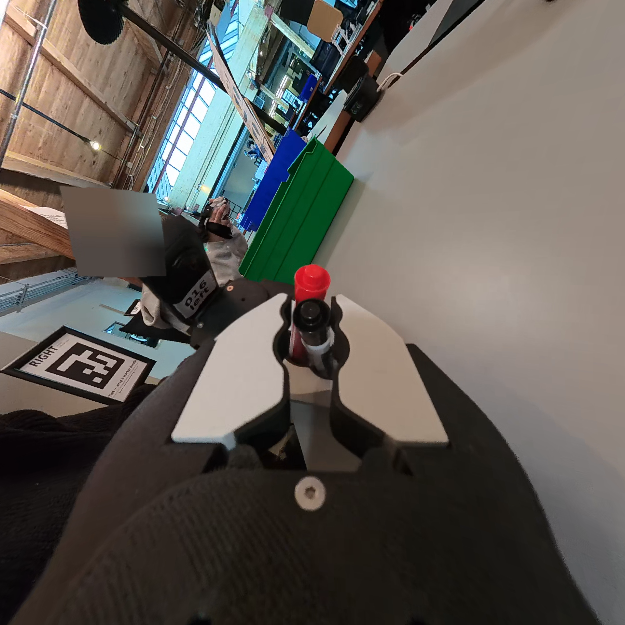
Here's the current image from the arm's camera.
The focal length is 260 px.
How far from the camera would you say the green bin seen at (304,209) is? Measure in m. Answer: I'd say 0.480 meters.
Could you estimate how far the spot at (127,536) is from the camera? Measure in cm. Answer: Roughly 4.4 centimeters from the viewpoint.
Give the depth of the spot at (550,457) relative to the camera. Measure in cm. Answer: The spot at (550,457) sits about 11.1 centimeters away.
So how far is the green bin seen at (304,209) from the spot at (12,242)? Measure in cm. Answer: Around 517.7 centimeters, point to point.
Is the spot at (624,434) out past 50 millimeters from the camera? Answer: Yep.
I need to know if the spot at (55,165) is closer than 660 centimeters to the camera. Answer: Yep.
